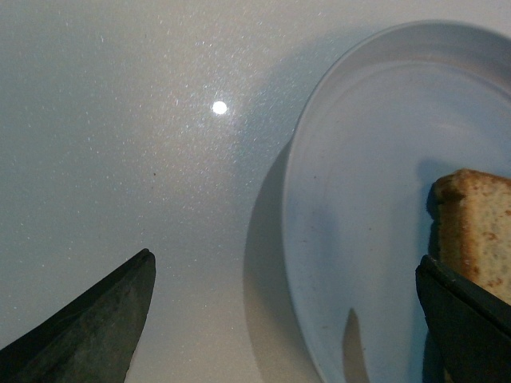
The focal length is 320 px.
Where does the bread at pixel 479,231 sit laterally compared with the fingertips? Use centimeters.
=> Maybe 8.5 cm right.
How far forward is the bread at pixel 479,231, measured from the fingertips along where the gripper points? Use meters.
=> 0.029 m from the fingertips.
